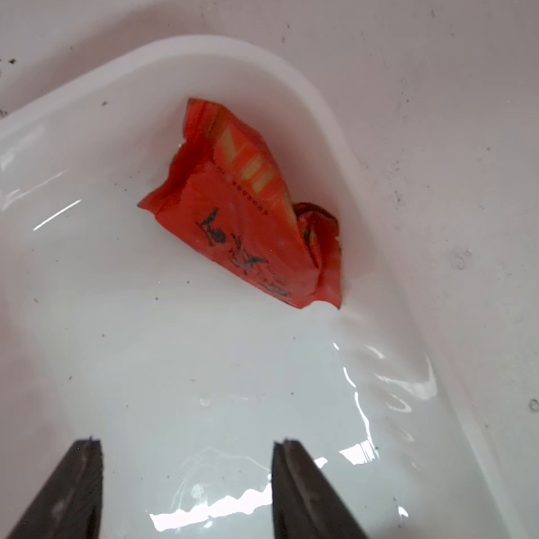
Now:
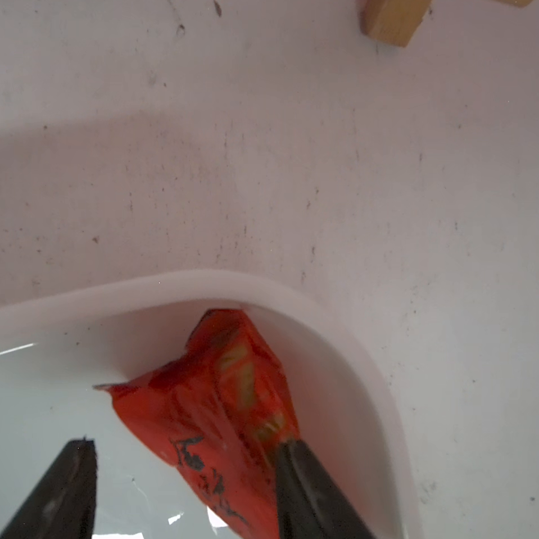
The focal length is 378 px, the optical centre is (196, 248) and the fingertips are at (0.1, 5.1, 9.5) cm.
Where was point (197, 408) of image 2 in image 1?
[208, 186]
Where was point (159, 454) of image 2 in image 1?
[197, 248]
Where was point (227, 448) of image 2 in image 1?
[236, 208]
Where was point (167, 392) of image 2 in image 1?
[186, 184]
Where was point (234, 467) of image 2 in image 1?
[246, 224]
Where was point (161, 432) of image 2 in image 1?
[192, 223]
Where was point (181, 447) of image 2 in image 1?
[207, 227]
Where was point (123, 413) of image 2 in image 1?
[166, 223]
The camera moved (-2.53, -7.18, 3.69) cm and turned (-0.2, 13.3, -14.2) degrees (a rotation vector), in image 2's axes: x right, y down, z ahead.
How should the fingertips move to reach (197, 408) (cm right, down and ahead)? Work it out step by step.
In image 1: (208, 186)
Lens distortion: small
With the camera's turn undone = (208, 186) rotated by (0.2, -13.3, 14.2) degrees = (136, 178)
Parallax in y = 178 - 408 = -230 px
Pixels from centre = 178 - 248 = -70 px
Depth = (focal length · move down - pixels from centre · move ahead) / parallax = (378 · (-7.18) - (-70) · 3.69) / (-230) = (-2714.04 - (-258.3)) / (-230) = -2455.74 / (-230) = 10.7 cm
Right of the camera ≈ 0.0 cm
Down from the camera ≈ 4.2 cm
Offset = (right, down, depth) - fingertips = (0.0, 4.2, 10.7) - (0.1, 5.1, 9.5) = (-0.1, -0.9, 1.2) cm
Would the fingertips close on that exact spot? maybe
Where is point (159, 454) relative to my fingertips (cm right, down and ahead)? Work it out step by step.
In image 1: (197, 248)
Lens distortion: small
With the camera's turn undone = (197, 248) rotated by (0.2, -13.3, 14.2) degrees = (109, 236)
Parallax in y = 236 - 454 = -218 px
Pixels from centre = 236 - 248 = -12 px
Depth = (focal length · move down - pixels from centre · move ahead) / parallax = (378 · (-7.18) - (-12) · 3.69) / (-218) = (-2714.04 - (-44.28)) / (-218) = -2669.76 / (-218) = 12.2 cm
Right of the camera ≈ -1.2 cm
Down from the camera ≈ 6.2 cm
Offset = (right, down, depth) - fingertips = (-1.2, 6.2, 12.2) - (0.1, 5.1, 9.5) = (-1.3, 1.1, 2.7) cm
Would the fingertips close on that exact spot? no
